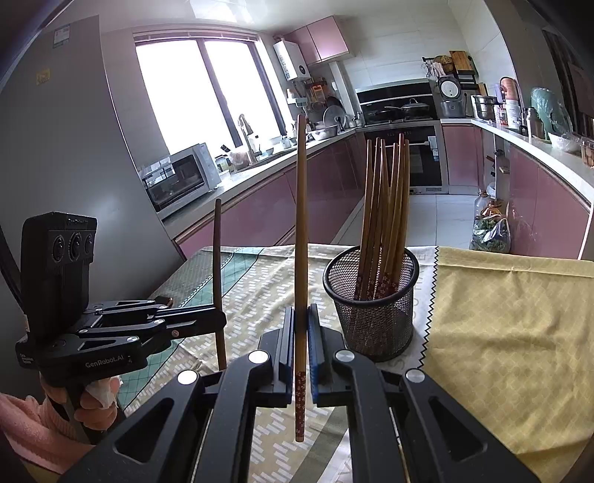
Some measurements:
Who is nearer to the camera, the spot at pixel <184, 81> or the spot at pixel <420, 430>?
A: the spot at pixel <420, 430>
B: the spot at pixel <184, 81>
A
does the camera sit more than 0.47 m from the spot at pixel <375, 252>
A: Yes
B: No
B
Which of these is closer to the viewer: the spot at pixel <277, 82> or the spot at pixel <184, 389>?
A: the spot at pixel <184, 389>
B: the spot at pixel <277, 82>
A
